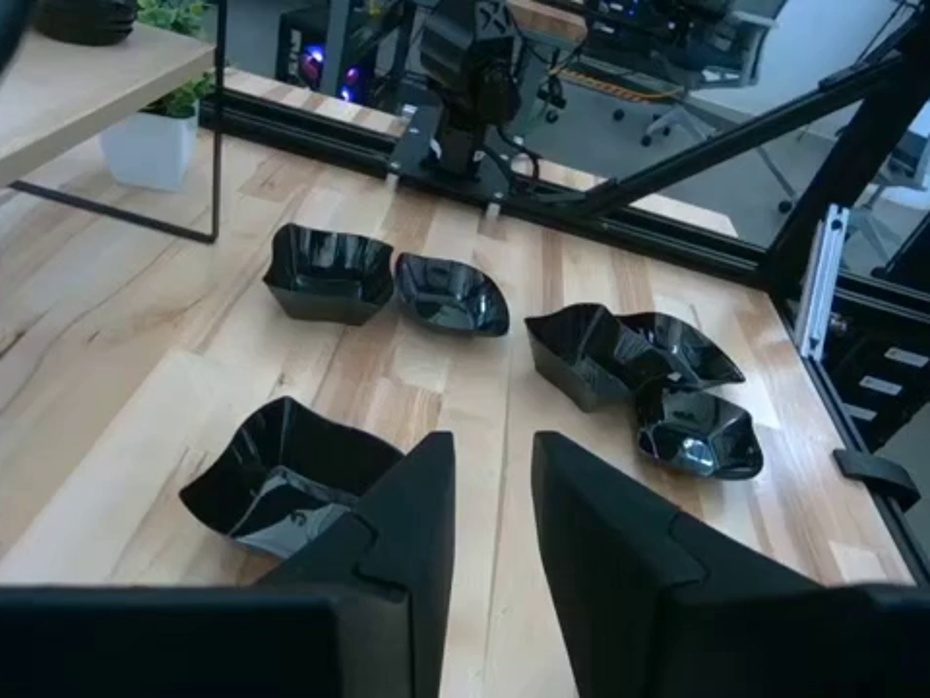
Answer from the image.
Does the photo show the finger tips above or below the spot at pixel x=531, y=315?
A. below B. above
A. below
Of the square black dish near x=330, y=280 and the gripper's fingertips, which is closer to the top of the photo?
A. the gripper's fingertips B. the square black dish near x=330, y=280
B. the square black dish near x=330, y=280
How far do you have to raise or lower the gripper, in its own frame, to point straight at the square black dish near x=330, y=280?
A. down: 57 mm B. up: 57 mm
A. down: 57 mm
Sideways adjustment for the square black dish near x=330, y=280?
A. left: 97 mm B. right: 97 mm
A. left: 97 mm
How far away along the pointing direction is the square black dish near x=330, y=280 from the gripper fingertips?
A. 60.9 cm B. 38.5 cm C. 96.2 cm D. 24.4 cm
B. 38.5 cm
